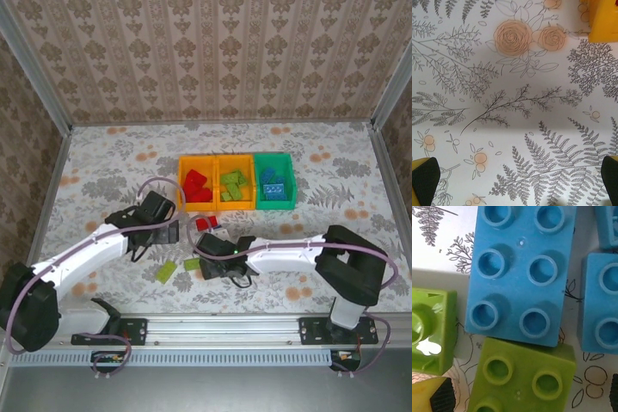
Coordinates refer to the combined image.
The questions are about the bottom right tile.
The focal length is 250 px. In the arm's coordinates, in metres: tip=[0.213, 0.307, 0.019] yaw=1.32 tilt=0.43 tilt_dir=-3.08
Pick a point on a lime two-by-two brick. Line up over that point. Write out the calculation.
Lime two-by-two brick: at (522, 395)
Going straight down, the gripper lands at: (532, 386)
Gap right in the image: about -0.003 m
Gap up in the image: about 0.002 m
Image right, in the arm's axes = (cos(yaw), sin(yaw)) = (cos(1.32), sin(1.32)) = (0.248, 0.969)
Image up, in the arm's axes = (-sin(yaw), cos(yaw)) = (-0.969, 0.248)
Move = gap right * image right + gap up * image up = -0.003 * (0.248, 0.969) + 0.002 * (-0.969, 0.248) = (-0.003, -0.002) m
Goal = tip + move = (0.213, 0.307) + (-0.003, -0.002) = (0.210, 0.305) m
Distance to move = sqrt((-0.003)^2 + (-0.002)^2) = 0.004 m
Already lined up (within 0.02 m)? 0.004 < 0.02, so yes
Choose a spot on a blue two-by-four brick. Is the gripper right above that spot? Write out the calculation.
Blue two-by-four brick: at (524, 243)
Going straight down, the gripper lands at: (532, 386)
Gap right in the image: about 0.000 m
Gap up in the image: about 0.052 m
Image right, in the arm's axes = (cos(yaw), sin(yaw)) = (cos(1.32), sin(1.32)) = (0.248, 0.969)
Image up, in the arm's axes = (-sin(yaw), cos(yaw)) = (-0.969, 0.248)
Move = gap right * image right + gap up * image up = 0.000 * (0.248, 0.969) + 0.052 * (-0.969, 0.248) = (-0.050, 0.013) m
Goal = tip + move = (0.213, 0.307) + (-0.050, 0.013) = (0.163, 0.320) m
Distance to move = sqrt((-0.050)^2 + 0.013^2) = 0.052 m
Lined up (within 0.02 m)? 0.052 >= 0.02, so no
